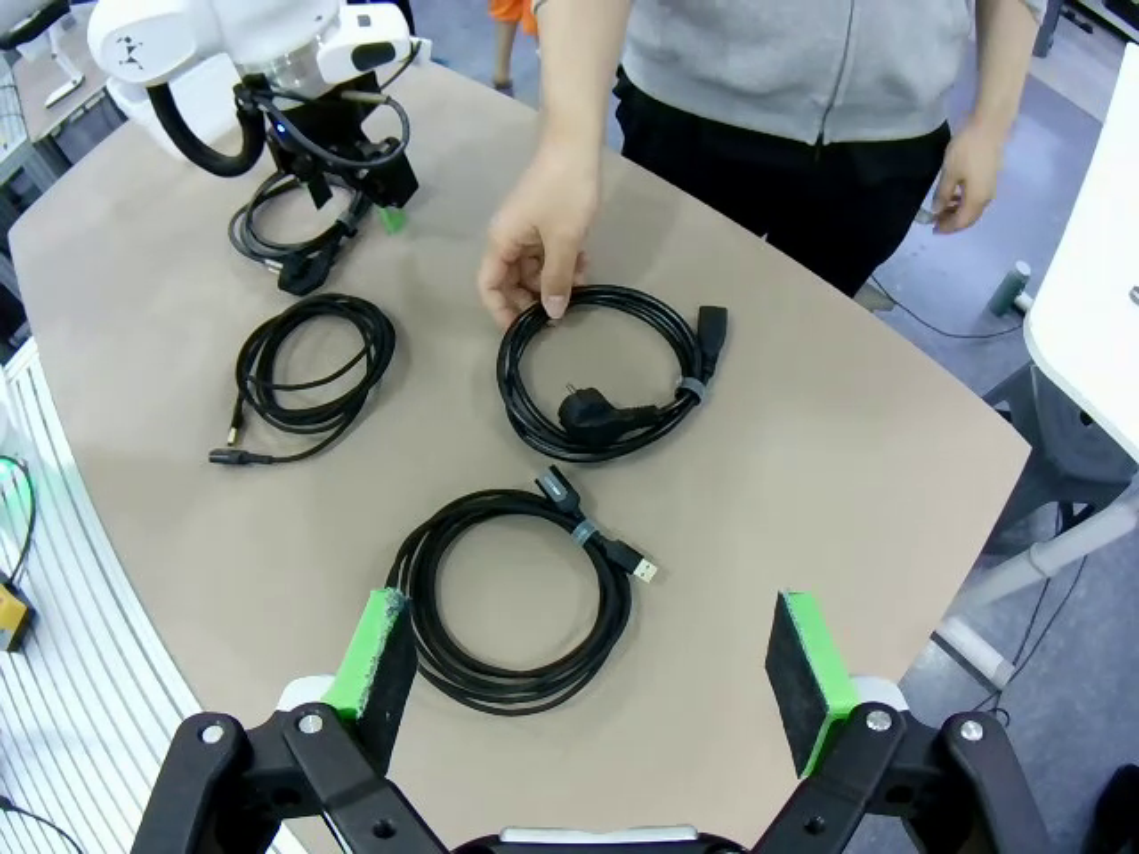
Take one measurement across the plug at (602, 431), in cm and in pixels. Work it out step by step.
Physical span ≈ 3.2 cm
Endpoints: (598, 448), (611, 405)
Apparent span = √((611 − 598)² + (448 − 405)²) = 45 px
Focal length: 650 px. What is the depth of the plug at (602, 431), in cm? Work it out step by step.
Distance = focal length × physical span / apparent span = 650 × 3.2 / 45 = 46.2 cm
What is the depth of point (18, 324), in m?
1.438
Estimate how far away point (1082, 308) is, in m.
0.504
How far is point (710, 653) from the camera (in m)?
0.399
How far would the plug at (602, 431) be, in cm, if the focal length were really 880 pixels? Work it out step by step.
Distance = focal length × physical span / apparent span = 880 × 3.2 / 45 = 62.6 cm
